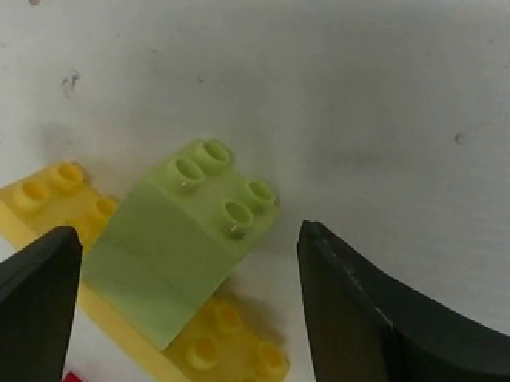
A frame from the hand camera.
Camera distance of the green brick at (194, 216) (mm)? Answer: Around 143 millimeters.
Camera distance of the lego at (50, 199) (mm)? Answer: Around 172 millimeters.
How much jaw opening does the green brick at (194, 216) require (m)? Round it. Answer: About 0.03 meters, judging by the image.
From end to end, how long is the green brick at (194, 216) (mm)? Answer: Looks like 47 millimeters.
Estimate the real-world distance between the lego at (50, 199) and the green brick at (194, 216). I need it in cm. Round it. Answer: I'd say 5 centimeters.
